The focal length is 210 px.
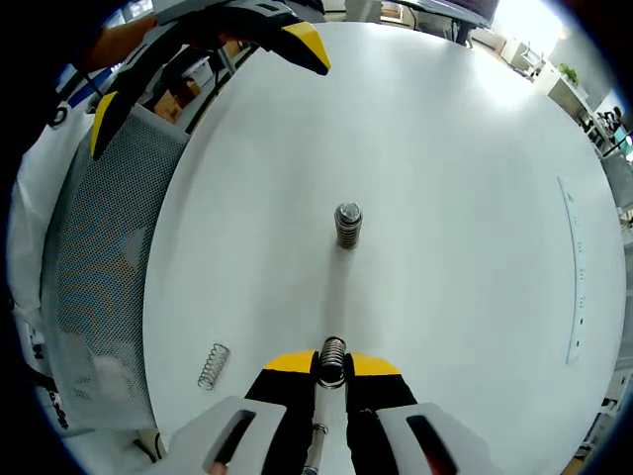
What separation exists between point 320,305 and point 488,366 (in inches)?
6.68

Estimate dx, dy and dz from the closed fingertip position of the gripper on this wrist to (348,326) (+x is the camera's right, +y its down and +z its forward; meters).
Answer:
(0.012, -0.006, 0.025)

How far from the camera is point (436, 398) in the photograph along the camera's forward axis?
0.427 ft

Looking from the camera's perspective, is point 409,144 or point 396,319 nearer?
point 396,319

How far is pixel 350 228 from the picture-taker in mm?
112

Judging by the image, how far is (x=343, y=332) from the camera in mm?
149

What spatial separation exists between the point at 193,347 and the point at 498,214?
0.328 m

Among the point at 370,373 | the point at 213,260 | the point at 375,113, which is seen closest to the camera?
the point at 370,373

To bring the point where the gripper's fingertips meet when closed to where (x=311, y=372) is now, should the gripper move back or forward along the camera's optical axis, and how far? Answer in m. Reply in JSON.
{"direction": "back", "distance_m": 0.046}

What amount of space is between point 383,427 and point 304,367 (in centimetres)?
4.6

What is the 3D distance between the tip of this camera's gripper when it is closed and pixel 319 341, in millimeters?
27

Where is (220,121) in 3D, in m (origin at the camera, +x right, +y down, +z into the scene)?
(-0.142, -0.173, 0.209)

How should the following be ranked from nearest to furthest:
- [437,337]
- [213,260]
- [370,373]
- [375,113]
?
1. [370,373]
2. [437,337]
3. [213,260]
4. [375,113]

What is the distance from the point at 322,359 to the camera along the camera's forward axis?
9.8cm

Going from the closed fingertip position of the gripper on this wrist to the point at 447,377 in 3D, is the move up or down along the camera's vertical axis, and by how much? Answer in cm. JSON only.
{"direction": "down", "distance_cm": 4.5}

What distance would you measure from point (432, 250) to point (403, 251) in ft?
0.087

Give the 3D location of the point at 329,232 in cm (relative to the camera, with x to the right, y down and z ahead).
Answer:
(0.2, -1.6, 16.6)

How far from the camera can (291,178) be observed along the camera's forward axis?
0.179 metres

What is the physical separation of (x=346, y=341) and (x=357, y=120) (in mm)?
212

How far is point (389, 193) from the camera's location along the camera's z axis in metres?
0.169

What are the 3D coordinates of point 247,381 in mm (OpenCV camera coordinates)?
(-68, 111, 146)

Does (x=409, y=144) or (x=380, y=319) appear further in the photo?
(x=409, y=144)

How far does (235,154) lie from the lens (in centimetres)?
19.2

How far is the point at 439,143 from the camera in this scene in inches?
6.96

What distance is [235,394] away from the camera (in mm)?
143

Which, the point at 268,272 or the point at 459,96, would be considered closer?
the point at 268,272

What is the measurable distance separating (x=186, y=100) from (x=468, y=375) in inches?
81.34
